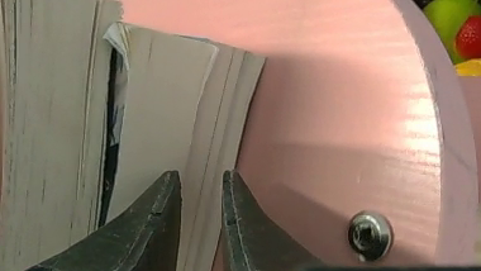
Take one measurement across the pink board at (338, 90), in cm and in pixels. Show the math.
Actual size ≈ 7.3 cm
Opposite edges: (239, 163), (428, 25)
Size in the image = √((428 − 239)² + (163 − 25)²) = 234 px
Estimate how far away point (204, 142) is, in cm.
16.3
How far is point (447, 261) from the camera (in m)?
0.110
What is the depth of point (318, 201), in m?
0.137
